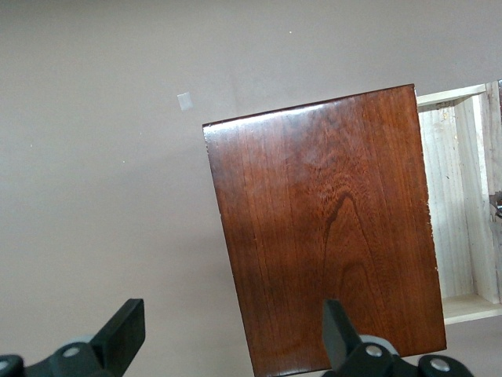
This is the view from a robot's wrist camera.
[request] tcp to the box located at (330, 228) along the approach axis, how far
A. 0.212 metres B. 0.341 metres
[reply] A
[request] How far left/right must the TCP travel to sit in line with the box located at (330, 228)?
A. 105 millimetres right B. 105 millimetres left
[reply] A
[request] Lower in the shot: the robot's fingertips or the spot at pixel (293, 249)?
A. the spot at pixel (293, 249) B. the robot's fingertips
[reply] B
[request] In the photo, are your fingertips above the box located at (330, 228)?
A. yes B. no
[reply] B
